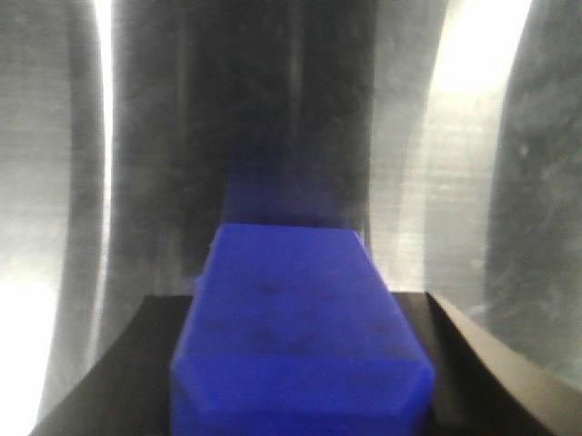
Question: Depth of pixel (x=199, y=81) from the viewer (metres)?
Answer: 0.129

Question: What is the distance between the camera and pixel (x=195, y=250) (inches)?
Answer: 5.6

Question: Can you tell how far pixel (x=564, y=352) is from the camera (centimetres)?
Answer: 15.5

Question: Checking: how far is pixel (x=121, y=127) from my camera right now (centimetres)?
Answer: 13.0

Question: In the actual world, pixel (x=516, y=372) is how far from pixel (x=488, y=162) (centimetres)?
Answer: 8.4

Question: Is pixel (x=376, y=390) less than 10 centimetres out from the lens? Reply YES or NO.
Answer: YES

